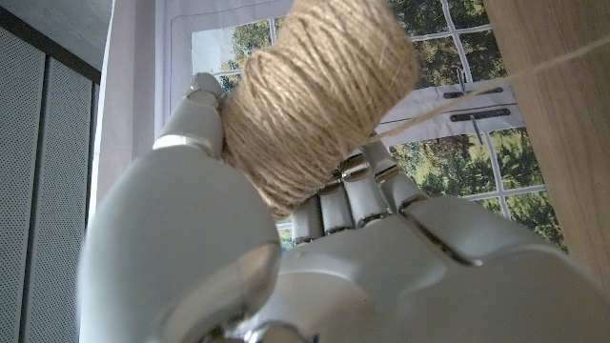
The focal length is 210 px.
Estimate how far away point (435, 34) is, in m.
0.47
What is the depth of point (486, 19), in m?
0.48
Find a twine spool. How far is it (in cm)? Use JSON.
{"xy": [322, 84], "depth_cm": 8.2}
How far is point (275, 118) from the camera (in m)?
0.09
